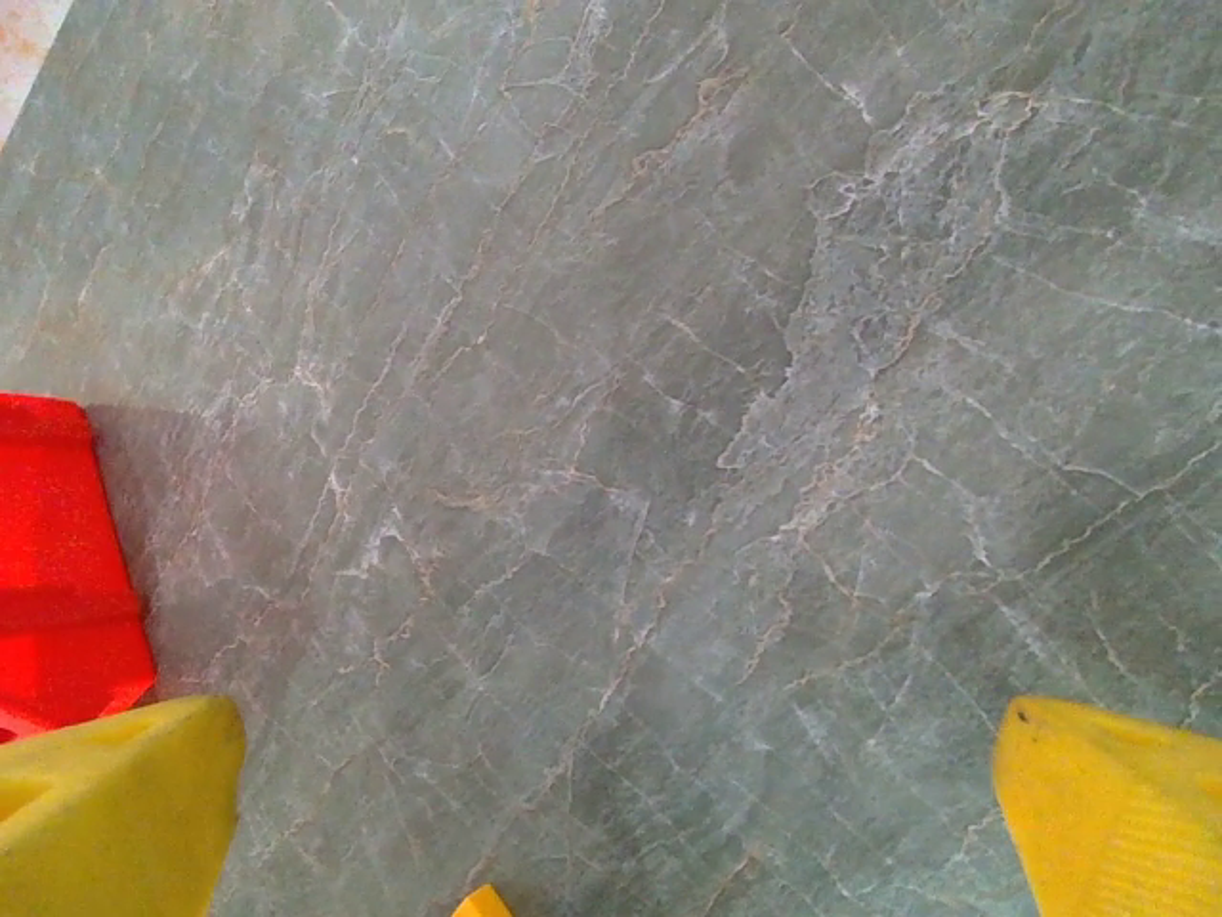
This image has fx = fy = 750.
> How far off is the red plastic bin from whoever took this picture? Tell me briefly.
About 0.278 m.
